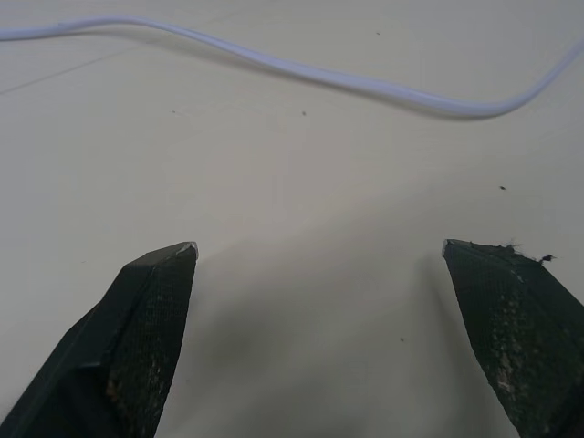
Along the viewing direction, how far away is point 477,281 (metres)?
Looks like 0.084 m.
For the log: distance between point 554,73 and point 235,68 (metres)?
0.151 m or so.
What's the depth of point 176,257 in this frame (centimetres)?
Its depth is about 8.6 cm.
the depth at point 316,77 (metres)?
The depth is 0.170 m.
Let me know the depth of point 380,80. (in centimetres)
Close to 16.7 cm.
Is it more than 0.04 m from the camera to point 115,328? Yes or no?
Yes
